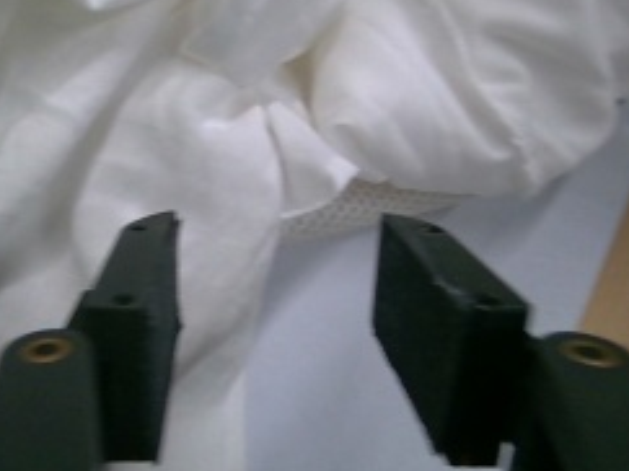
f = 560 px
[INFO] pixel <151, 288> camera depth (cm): 7.6
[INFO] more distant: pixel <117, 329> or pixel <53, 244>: pixel <53, 244>
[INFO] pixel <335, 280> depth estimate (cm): 19.3
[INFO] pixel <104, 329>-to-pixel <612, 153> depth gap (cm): 24.4
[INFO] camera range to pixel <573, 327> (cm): 24.0
